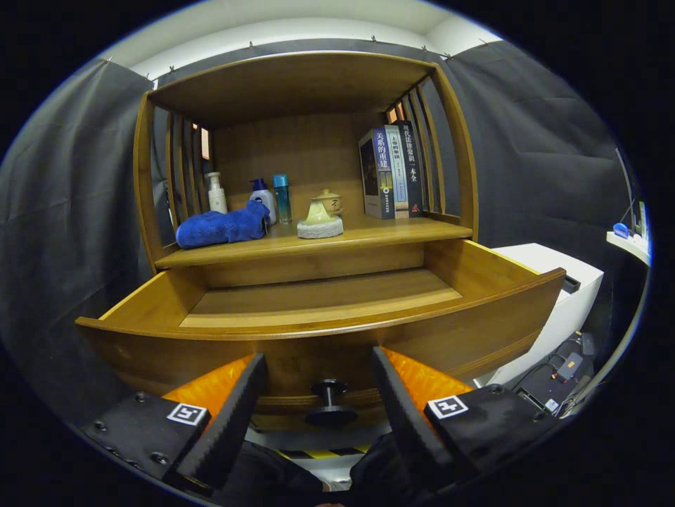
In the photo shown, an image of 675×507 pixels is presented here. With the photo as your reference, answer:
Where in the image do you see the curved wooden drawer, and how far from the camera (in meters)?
(323,331), 0.135 meters

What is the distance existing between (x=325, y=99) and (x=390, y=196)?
35.0 cm

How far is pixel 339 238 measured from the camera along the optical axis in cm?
35.0

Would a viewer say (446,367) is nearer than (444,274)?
Yes

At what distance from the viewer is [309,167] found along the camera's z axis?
625 millimetres

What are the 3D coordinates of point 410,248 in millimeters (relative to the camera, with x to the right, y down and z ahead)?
(163, -13, 497)

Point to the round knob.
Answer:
(328, 401)

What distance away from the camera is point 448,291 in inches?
15.57

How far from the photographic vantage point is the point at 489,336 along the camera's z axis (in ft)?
0.529

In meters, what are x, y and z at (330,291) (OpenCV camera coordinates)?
(-0.012, 0.082, 0.434)

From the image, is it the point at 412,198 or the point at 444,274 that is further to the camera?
the point at 412,198

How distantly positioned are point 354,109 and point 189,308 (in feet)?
2.409

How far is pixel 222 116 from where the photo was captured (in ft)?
1.516

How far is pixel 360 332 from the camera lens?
0.138 meters

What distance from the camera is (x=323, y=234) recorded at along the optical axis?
13.94 inches

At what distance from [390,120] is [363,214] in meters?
0.364

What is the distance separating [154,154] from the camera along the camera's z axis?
78.9 cm

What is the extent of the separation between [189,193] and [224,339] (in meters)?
0.466

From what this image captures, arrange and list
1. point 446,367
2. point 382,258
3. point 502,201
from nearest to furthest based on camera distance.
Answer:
point 446,367
point 382,258
point 502,201
